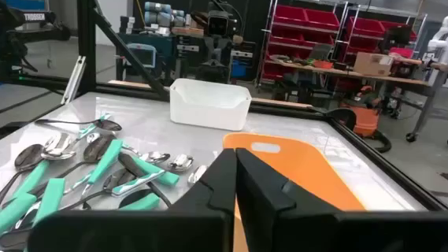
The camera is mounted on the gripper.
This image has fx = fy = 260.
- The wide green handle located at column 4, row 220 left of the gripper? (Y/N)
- Y
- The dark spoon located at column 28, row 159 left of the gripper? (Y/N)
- Y
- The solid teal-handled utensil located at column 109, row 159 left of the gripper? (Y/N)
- Y
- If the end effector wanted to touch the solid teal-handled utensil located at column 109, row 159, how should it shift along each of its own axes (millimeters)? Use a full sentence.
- The TCP reaches the solid teal-handled utensil located at column 109, row 159 after a tool-frame translation of 163 mm to the left, 146 mm down and 244 mm forward.
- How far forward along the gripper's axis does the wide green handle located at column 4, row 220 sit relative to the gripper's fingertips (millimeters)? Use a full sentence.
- The axial distance from the jaws to the wide green handle located at column 4, row 220 is 104 mm.
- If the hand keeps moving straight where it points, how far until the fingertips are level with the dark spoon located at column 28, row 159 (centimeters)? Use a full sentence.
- Looking down the gripper's axis, the fingertips are behind the dark spoon located at column 28, row 159 by 22.7 cm.
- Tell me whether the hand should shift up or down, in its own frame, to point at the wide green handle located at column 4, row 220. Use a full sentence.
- In the tool frame, the vertical direction toward the wide green handle located at column 4, row 220 is down.
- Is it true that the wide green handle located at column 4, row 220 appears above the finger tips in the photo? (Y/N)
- N.
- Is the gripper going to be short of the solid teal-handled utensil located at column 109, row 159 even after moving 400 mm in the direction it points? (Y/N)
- N
